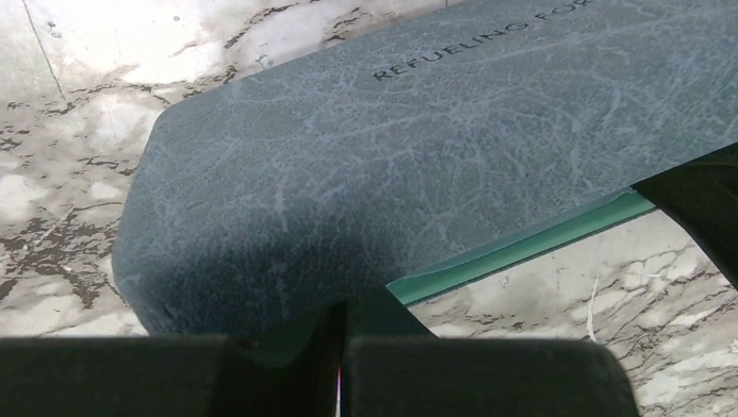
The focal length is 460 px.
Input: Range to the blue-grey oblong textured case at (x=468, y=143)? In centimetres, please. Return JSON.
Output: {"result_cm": 7.0}
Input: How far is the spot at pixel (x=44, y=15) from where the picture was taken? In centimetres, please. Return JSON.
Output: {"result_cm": 11.5}
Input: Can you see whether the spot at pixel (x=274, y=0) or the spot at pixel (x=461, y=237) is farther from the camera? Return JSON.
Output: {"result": "spot at pixel (x=274, y=0)"}
